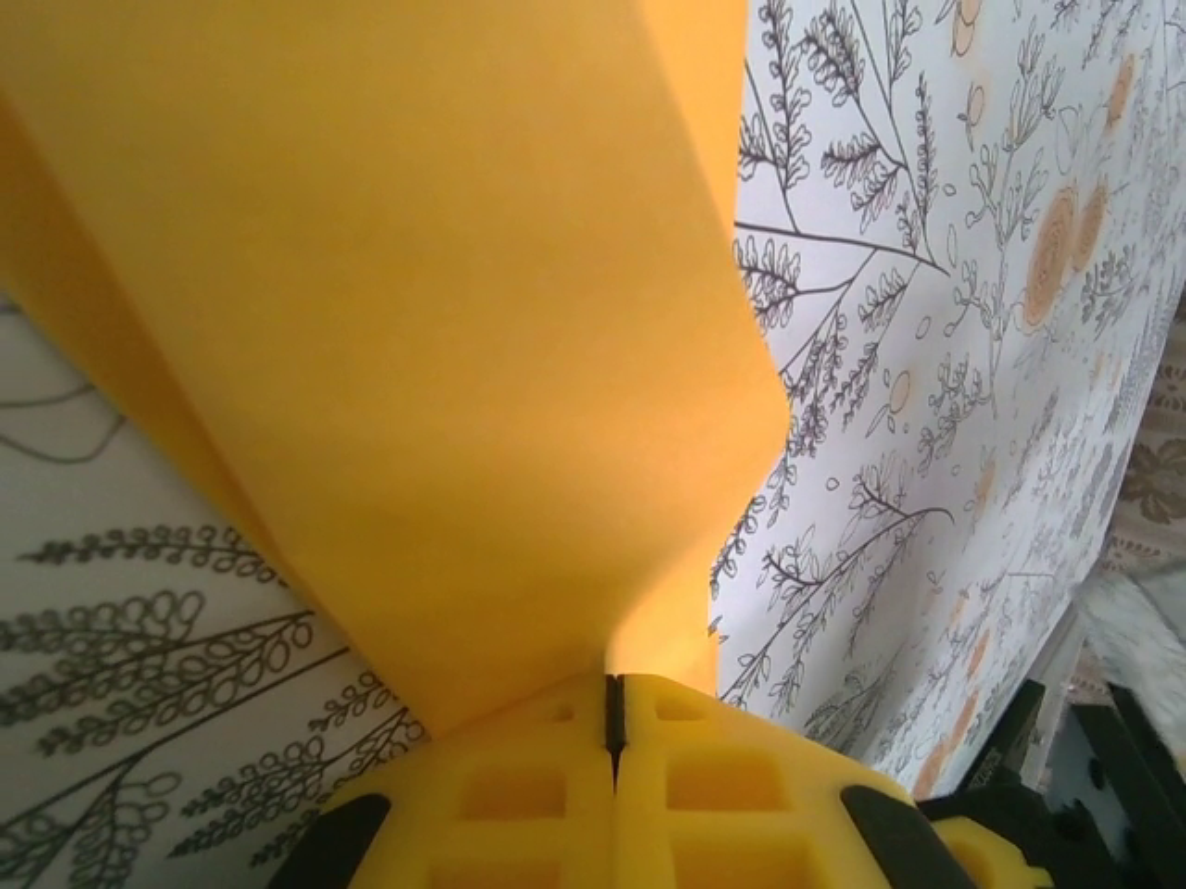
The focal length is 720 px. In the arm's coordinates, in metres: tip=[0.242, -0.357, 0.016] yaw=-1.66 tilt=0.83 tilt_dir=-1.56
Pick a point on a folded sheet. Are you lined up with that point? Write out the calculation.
Folded sheet: pixel (408, 334)
Where the gripper would land if it went straight down: (596, 699)
Error right in the image ≈ -0.023 m
Error up in the image ≈ 0.054 m
Image right, in the arm's axes = (cos(yaw), sin(yaw)) = (cos(-1.66), sin(-1.66)) = (-0.089, -0.996)
Image up, in the arm's axes = (-sin(yaw), cos(yaw)) = (0.996, -0.089)
Move = error right × image right + error up × image up = -0.023 × (-0.089, -0.996) + 0.054 × (0.996, -0.089) = (0.056, 0.018) m
Target = tip + move = (0.242, -0.357) + (0.056, 0.018) = (0.298, -0.339) m
Length of the move = √(0.056² + 0.018²) = 0.059 m
Lined up (within 0.02 m)? 0.059 ≥ 0.02, so no
